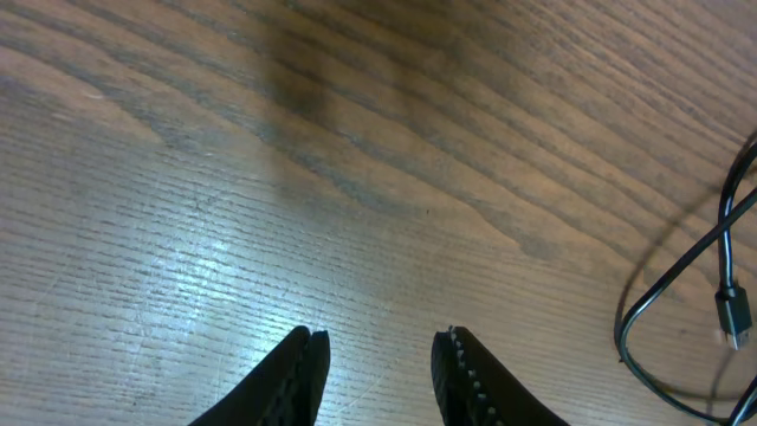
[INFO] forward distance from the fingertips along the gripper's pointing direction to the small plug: 4.2 in
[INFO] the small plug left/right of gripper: Right
